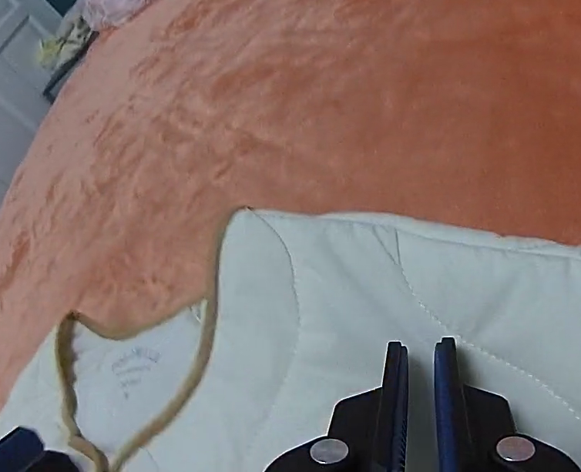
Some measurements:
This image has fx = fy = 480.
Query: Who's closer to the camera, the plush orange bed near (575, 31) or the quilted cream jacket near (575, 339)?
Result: The quilted cream jacket.
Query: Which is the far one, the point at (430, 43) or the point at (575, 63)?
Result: The point at (430, 43).
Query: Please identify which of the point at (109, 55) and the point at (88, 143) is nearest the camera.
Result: The point at (88, 143).
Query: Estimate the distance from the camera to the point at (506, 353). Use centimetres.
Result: 10.6 cm.
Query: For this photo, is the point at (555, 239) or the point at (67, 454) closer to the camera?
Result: The point at (555, 239).
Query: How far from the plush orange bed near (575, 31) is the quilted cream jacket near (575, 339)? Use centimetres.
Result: 13.9 cm.
